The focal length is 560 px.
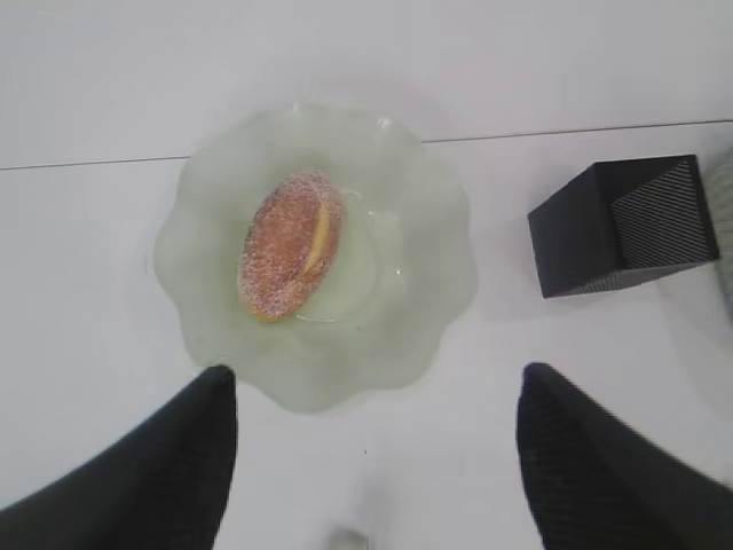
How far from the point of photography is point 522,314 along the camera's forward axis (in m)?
0.452

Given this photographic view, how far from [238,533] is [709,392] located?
0.377 metres

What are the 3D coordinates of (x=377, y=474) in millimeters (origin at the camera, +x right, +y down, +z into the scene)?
(8, 160, 413)

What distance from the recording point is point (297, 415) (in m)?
0.418

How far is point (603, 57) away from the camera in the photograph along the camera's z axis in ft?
1.680

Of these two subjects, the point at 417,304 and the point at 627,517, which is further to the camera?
the point at 417,304

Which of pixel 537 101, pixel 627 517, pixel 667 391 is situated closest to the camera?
pixel 627 517

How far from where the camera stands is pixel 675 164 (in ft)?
1.220

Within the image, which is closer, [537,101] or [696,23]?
[537,101]

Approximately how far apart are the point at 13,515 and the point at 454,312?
1.140ft

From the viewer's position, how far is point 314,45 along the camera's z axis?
1.587ft

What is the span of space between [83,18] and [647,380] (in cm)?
54.2

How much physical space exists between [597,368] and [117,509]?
0.439 meters

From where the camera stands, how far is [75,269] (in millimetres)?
422

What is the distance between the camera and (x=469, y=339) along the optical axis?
1.452 ft

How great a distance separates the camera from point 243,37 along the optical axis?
1.569 feet

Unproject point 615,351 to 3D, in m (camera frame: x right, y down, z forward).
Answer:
(0.199, 0.076, 0.453)
